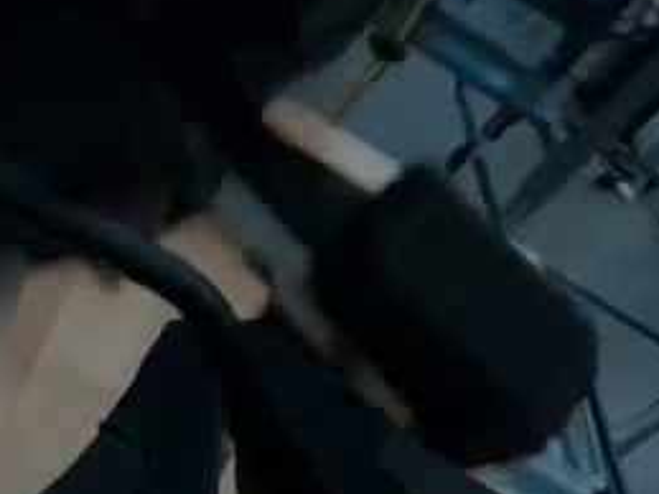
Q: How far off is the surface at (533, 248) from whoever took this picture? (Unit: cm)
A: 298.7 centimetres
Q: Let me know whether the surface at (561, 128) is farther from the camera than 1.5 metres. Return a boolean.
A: true
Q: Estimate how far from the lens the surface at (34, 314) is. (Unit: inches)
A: 14.7 inches
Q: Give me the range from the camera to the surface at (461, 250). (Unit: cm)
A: 11.9 centimetres
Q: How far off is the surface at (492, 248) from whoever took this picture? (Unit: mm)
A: 121 millimetres
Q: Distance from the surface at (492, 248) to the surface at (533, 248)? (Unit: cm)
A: 293.6 centimetres
